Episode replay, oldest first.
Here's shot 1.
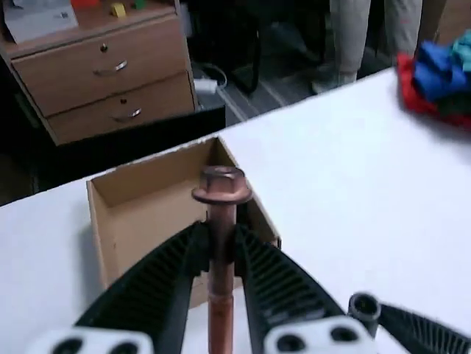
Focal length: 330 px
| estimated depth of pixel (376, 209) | 377 millimeters |
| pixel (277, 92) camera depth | 2030 millimeters |
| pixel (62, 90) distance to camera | 1105 millimeters |
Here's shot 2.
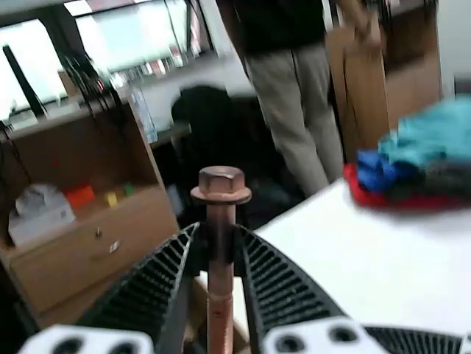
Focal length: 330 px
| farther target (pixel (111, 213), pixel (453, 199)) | pixel (111, 213) |
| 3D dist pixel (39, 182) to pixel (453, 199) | 1382 millimeters |
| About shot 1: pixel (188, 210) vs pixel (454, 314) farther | pixel (188, 210) |
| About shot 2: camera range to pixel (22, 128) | 1014 millimeters |
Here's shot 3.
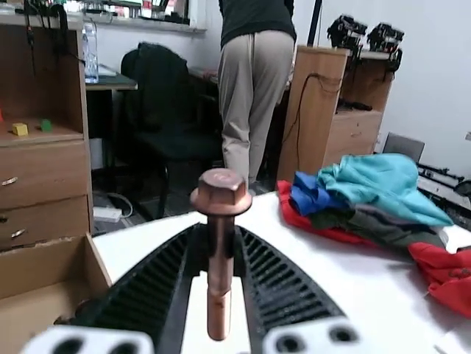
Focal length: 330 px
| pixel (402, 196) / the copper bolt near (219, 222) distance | 474 millimeters |
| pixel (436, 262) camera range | 393 millimeters |
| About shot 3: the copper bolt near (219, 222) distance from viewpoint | 124 millimeters |
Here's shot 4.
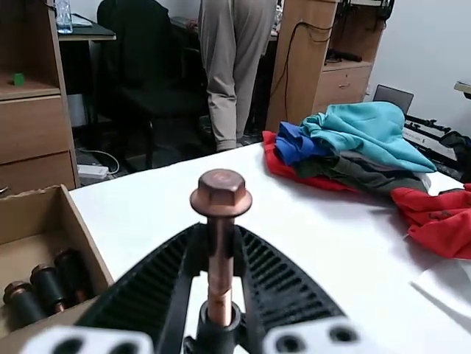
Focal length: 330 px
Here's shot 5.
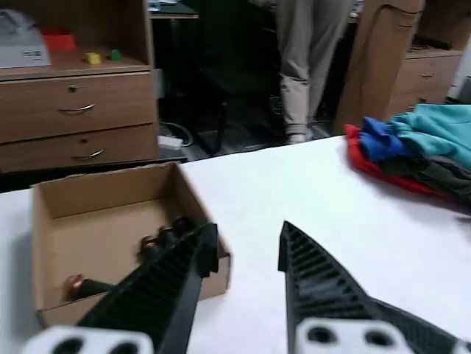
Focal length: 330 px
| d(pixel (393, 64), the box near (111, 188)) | 2094 millimeters |
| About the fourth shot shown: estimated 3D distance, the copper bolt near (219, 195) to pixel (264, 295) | 38 millimeters |
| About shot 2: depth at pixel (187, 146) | 2216 millimeters |
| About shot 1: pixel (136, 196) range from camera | 401 millimeters |
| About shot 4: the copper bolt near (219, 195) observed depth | 112 millimeters |
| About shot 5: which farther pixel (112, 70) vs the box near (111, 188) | pixel (112, 70) |
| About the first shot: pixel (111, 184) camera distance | 374 millimeters |
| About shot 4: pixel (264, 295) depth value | 85 millimeters |
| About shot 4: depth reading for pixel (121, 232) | 370 millimeters |
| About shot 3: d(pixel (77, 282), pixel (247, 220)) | 253 millimeters |
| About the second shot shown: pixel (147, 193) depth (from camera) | 1249 millimeters |
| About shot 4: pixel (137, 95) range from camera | 1939 millimeters |
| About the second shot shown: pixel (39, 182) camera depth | 1321 millimeters |
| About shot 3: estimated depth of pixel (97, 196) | 2210 millimeters |
